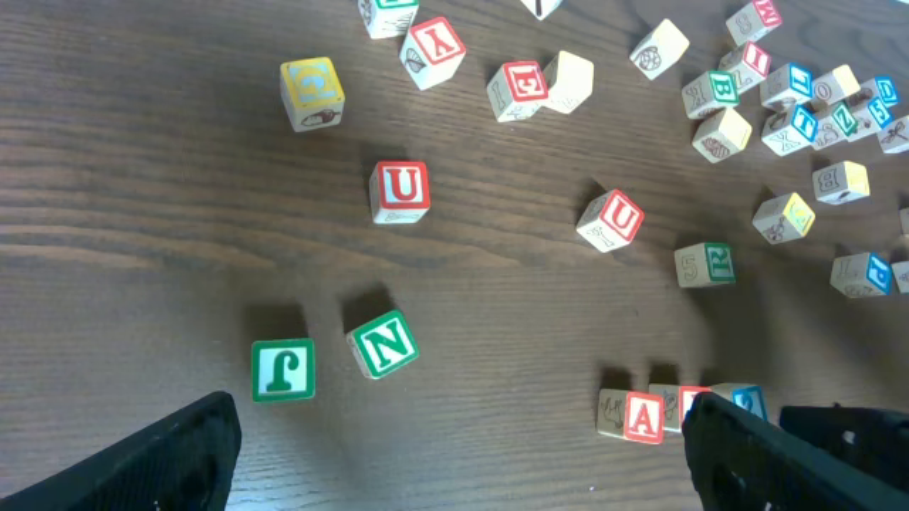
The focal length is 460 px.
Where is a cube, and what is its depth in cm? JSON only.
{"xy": [433, 50], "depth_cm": 30.4}
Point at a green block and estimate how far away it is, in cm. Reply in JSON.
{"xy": [384, 342], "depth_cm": 25.2}
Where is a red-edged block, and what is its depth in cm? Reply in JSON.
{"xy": [399, 182], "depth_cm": 27.6}
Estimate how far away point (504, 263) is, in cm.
32.2
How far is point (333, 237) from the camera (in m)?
0.286
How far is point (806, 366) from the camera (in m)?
0.399
